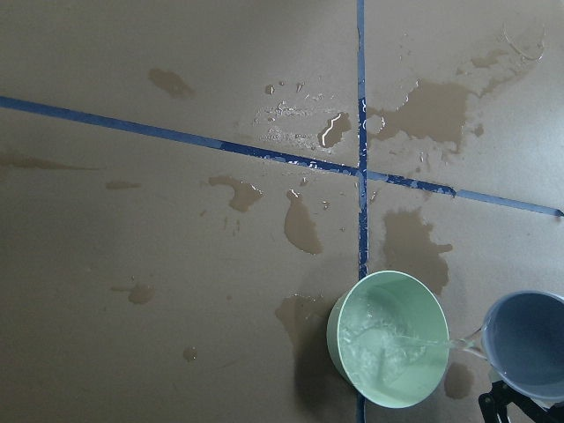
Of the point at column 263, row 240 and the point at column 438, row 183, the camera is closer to the point at column 263, row 240.
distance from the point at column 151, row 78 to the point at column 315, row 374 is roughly 0.324 metres
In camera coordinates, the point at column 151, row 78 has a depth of 0.400 metres.
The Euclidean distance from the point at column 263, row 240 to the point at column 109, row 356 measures 0.165 metres.
